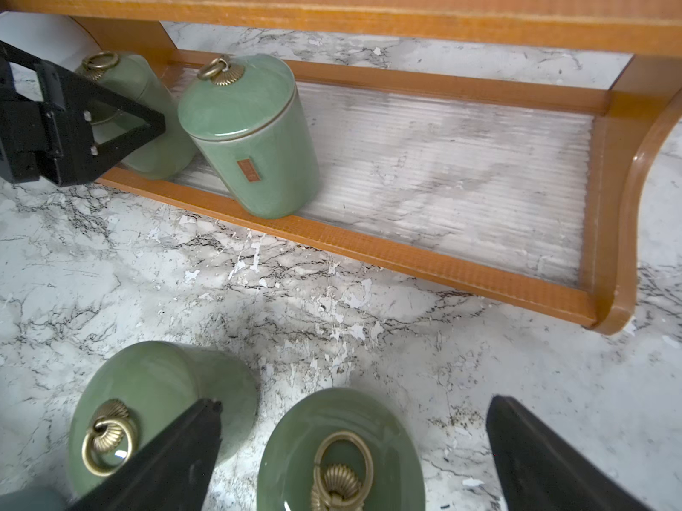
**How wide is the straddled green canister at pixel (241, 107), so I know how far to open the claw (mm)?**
70

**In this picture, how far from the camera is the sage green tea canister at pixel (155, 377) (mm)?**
150

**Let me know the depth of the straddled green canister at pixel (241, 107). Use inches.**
6.7

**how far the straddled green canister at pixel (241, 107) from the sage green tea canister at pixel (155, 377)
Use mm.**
148

